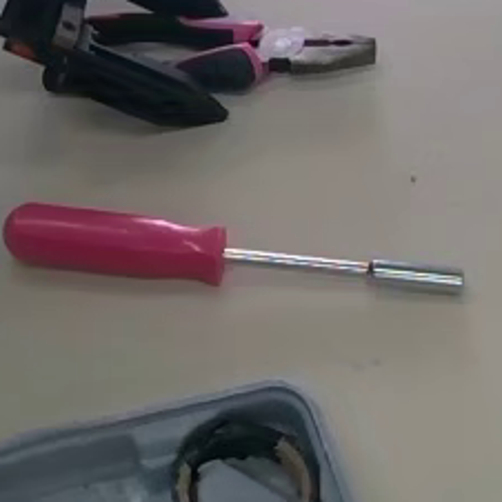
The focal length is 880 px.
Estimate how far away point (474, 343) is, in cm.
30.0
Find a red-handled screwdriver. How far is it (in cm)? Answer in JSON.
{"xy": [47, 234], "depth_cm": 32.9}
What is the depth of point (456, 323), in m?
0.31
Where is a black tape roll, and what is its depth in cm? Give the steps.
Location: (225, 438)
Edge pixels: (174, 494), (318, 494)
Size in pixels = 318 - 174 = 144 px
Physical size ≈ 4.3 cm
Distance from the camera = focal length * physical size / size in pixels = 880 * 4.3 / 144 = 26.3 cm
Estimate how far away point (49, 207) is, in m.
0.34
